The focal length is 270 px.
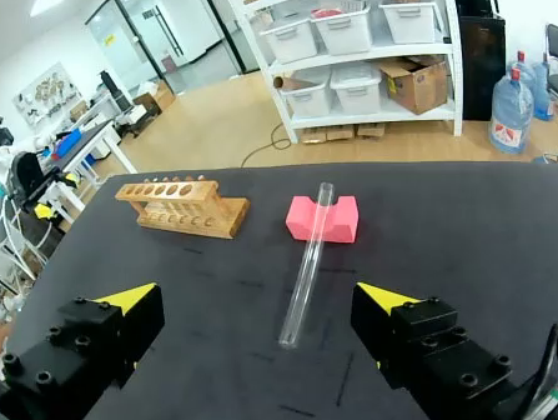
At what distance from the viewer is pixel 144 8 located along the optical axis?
291.1 centimetres

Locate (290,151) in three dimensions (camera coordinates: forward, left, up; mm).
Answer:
(1803, -79, 402)

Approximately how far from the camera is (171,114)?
3368 millimetres

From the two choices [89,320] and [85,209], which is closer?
[89,320]

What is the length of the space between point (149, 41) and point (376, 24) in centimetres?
393.3

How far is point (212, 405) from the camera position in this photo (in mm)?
224

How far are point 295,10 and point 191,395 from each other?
200.7 centimetres

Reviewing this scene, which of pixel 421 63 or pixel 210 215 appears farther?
pixel 421 63

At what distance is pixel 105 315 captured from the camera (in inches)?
2.45

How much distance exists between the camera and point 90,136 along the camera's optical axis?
141.3 centimetres

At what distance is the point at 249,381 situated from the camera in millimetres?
236

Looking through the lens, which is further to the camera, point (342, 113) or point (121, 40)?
point (121, 40)

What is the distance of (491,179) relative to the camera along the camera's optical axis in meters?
0.281

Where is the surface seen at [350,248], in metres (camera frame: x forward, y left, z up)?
(0.306, -0.085, -0.046)

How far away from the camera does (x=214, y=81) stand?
3653 mm

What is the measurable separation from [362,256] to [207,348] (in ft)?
0.692

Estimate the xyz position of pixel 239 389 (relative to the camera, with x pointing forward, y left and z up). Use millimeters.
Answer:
(233, 39, -193)

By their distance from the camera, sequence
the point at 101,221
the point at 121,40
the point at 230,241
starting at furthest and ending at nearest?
1. the point at 121,40
2. the point at 101,221
3. the point at 230,241

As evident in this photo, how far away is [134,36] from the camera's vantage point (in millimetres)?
3228

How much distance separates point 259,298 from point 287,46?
1387 millimetres

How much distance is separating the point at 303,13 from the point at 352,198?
1601 mm

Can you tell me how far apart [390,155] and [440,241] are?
1316 millimetres

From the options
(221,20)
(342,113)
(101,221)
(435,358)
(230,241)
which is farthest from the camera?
(221,20)
